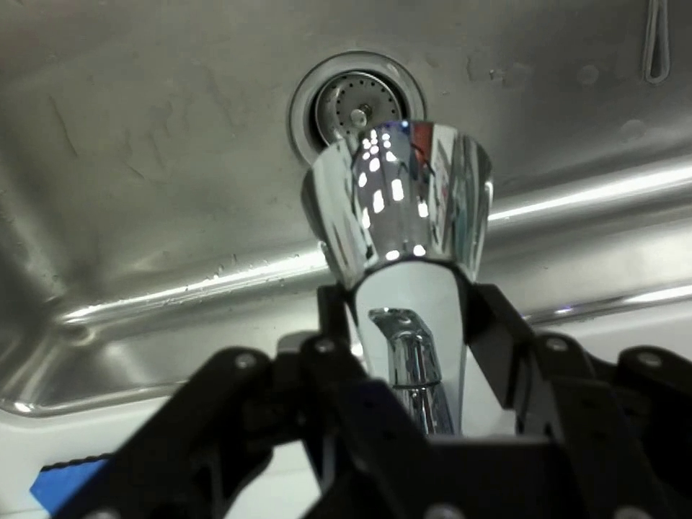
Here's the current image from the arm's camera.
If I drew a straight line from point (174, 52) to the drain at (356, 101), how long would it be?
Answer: approximately 6.0 in
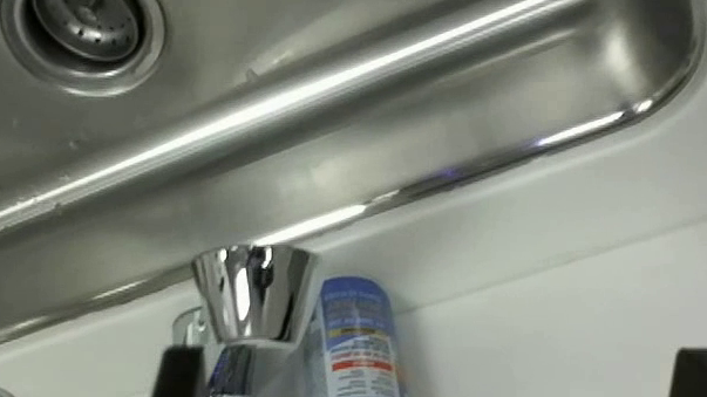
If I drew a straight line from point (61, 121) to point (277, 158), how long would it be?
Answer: approximately 7.2 in
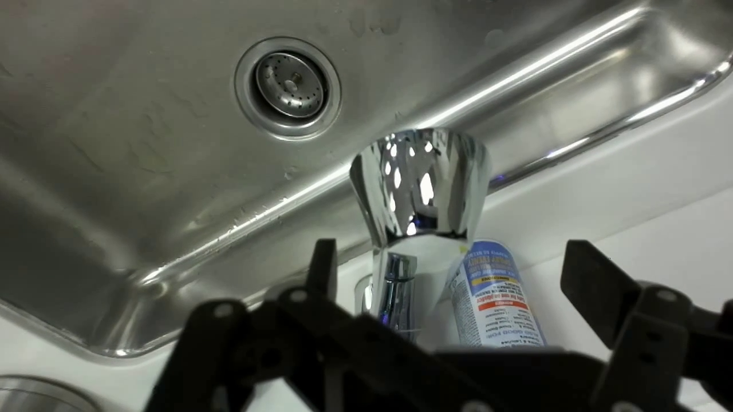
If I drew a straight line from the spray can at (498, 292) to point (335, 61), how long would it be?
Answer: approximately 11.0 in
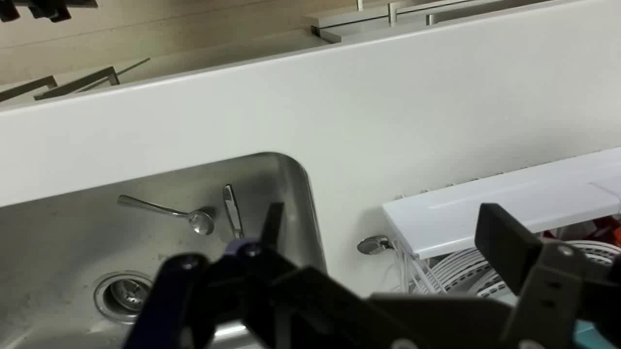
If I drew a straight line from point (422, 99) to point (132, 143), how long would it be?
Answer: approximately 14.7 in
